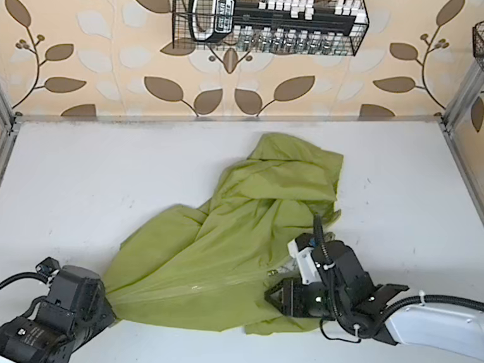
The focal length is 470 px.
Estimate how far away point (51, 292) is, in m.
0.628
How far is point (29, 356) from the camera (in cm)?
55.0
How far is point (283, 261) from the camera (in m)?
0.935
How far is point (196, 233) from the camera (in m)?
0.947
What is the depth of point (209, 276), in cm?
89.2
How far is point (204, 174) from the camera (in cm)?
106.1
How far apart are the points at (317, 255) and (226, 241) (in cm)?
22.6
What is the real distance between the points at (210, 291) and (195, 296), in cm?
3.0
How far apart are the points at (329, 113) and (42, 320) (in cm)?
91.6
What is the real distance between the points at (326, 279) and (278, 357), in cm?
21.7
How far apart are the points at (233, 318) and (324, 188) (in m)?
0.356
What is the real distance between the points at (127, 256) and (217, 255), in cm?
17.5
